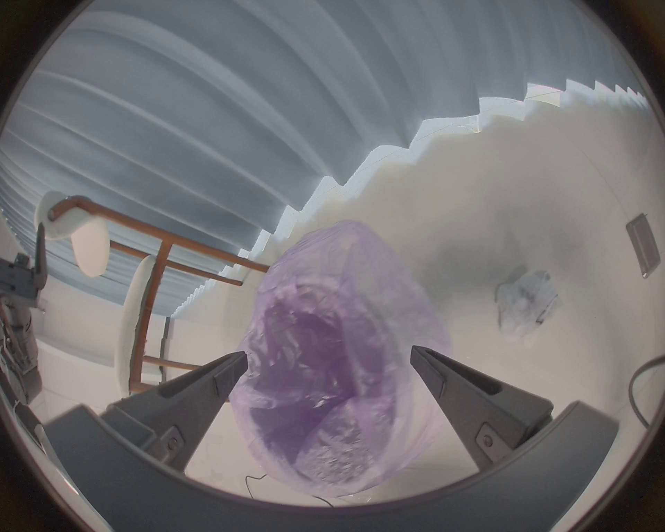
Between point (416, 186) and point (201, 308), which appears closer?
point (416, 186)

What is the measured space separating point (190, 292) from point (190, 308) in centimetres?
15.6

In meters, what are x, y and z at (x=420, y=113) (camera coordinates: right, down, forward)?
(0.248, -0.423, 0.371)

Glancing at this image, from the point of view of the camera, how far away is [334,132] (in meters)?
0.41

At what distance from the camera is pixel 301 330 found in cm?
23.6

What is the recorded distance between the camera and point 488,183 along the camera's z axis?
0.904 ft

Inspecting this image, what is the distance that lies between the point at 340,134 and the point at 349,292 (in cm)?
46.4

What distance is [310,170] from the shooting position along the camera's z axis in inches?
21.98

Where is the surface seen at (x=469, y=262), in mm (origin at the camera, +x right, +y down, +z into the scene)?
(252, -6, 278)

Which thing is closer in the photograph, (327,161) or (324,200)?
(327,161)

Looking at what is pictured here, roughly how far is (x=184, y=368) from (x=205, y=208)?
648 millimetres

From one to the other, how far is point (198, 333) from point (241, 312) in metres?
0.74

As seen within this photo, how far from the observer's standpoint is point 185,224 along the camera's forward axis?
62.1 centimetres

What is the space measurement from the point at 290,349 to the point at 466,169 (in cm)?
49.3

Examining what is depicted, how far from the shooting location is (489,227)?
0.26m

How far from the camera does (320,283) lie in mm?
176

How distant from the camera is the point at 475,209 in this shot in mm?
287

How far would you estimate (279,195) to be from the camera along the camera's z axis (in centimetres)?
54.7

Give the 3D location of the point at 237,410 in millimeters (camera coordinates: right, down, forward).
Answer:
(-131, 199, 187)

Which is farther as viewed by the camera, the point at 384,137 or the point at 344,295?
the point at 384,137

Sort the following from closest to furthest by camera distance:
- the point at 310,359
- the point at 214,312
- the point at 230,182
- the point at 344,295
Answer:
the point at 344,295
the point at 310,359
the point at 230,182
the point at 214,312

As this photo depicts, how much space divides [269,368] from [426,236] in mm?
367

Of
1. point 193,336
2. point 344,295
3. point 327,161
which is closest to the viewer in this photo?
point 344,295
